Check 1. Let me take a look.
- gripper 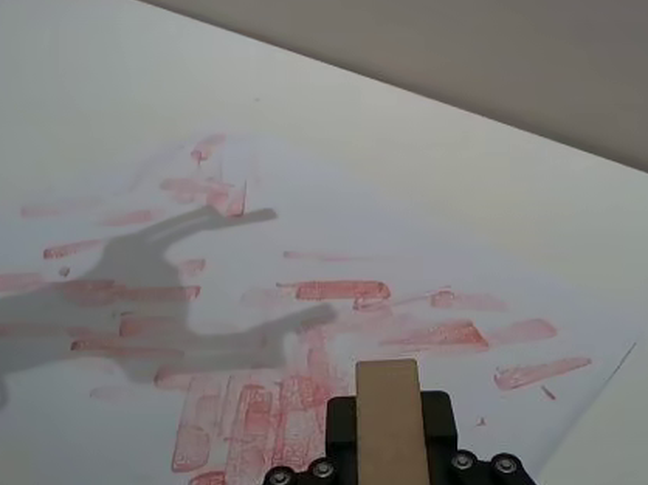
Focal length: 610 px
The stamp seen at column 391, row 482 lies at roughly 14.0 centimetres from the camera.
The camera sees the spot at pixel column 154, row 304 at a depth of 28.1 centimetres.
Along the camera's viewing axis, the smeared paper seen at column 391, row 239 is 31.7 centimetres out.
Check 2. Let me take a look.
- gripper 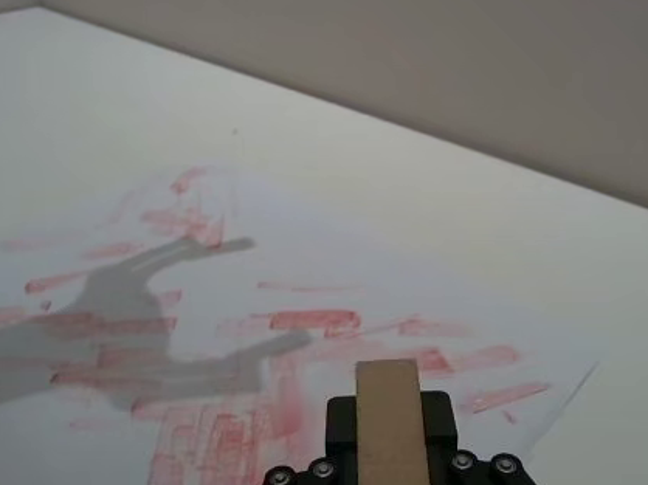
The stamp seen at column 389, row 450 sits 14.6 centimetres from the camera.
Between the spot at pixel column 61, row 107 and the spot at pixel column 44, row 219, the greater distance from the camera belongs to the spot at pixel column 61, row 107.
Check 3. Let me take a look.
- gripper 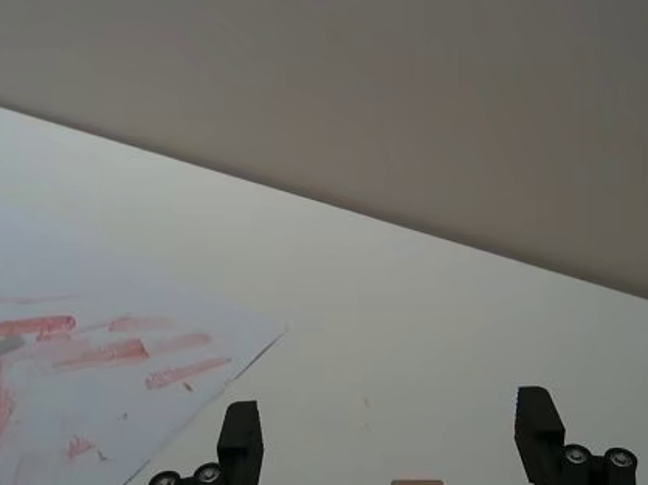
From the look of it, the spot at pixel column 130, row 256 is 40.1 centimetres from the camera.
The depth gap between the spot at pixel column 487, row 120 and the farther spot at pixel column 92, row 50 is 14.2 centimetres.
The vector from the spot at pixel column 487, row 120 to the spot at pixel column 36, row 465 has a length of 30.8 centimetres.
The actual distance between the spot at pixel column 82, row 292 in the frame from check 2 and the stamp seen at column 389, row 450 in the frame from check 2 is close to 22.5 centimetres.
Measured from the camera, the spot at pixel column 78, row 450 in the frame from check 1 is 22.1 centimetres away.
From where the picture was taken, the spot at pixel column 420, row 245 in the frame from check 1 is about 31.3 centimetres away.
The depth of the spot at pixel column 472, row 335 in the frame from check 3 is 34.8 centimetres.
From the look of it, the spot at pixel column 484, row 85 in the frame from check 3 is 37.4 centimetres from the camera.
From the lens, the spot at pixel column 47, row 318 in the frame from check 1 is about 27.7 centimetres away.
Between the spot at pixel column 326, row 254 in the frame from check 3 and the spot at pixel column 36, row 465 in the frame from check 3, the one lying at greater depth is the spot at pixel column 326, row 254 in the frame from check 3.
